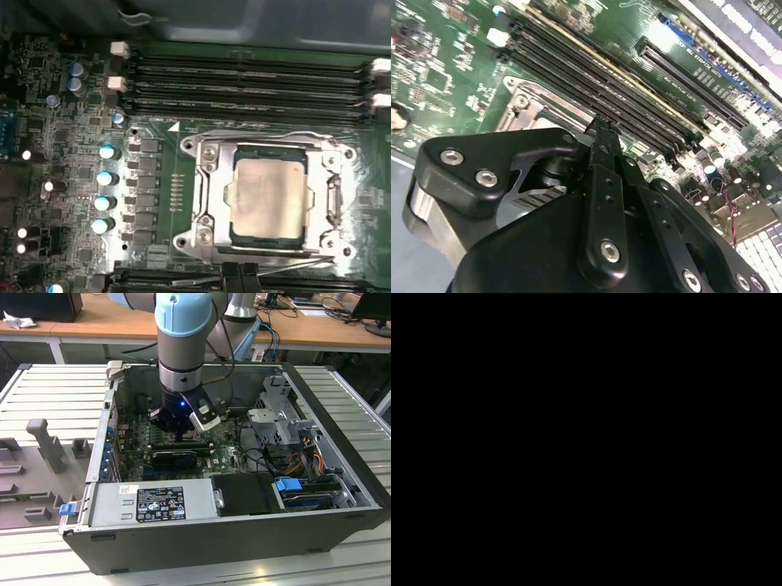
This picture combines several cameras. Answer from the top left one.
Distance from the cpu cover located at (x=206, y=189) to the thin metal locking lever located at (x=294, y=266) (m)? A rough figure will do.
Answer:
approx. 0.07 metres
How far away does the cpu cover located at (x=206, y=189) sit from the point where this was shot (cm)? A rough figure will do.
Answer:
approx. 18 centimetres
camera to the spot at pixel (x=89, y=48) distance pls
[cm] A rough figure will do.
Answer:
approx. 20 centimetres
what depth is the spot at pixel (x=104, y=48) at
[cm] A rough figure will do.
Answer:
approx. 20 centimetres
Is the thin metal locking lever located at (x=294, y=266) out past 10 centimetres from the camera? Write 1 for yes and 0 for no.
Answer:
1
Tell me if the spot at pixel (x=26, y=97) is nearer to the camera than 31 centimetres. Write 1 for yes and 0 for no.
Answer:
1
